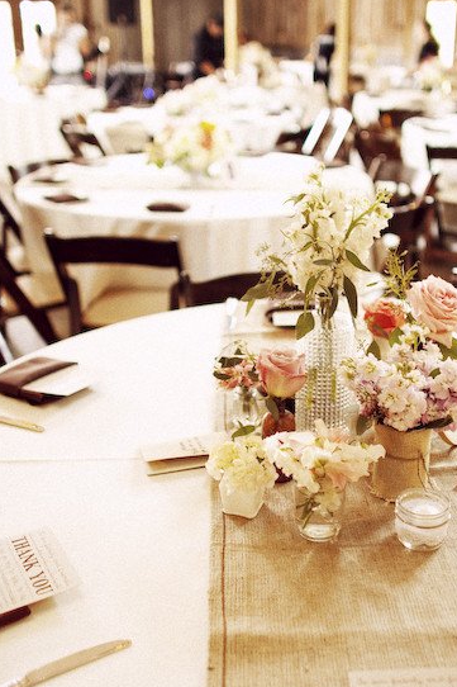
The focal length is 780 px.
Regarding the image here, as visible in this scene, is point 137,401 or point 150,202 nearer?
point 137,401

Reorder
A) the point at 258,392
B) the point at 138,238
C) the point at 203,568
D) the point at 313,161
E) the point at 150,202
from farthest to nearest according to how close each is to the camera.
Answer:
the point at 313,161
the point at 150,202
the point at 138,238
the point at 258,392
the point at 203,568

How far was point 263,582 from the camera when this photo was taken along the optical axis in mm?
1082

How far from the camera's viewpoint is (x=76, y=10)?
15.0 meters

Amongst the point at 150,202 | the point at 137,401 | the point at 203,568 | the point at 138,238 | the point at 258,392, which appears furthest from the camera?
the point at 150,202

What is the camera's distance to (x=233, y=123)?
21.5 ft

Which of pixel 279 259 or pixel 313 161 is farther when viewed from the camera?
pixel 313 161

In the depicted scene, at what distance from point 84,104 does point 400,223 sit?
673 centimetres

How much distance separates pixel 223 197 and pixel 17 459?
2.57 meters

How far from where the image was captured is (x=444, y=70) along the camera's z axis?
413 inches

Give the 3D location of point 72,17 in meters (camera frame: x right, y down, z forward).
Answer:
(-2.27, -4.78, 11.47)

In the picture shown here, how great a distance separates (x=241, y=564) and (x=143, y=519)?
0.20 meters

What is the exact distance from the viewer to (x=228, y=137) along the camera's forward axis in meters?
3.87

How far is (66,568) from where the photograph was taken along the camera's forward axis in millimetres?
1116

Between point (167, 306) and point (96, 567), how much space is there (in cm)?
225

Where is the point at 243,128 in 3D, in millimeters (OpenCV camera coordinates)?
(133, -1829, 6593)

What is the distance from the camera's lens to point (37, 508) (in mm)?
1285

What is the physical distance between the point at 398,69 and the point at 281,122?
5.69 metres

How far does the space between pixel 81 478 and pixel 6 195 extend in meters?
5.45

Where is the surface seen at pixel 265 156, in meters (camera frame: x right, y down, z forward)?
(0.23, -1.15, 4.75)

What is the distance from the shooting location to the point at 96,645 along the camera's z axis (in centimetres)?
99

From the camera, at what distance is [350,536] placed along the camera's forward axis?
119cm

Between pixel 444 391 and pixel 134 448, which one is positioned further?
pixel 134 448
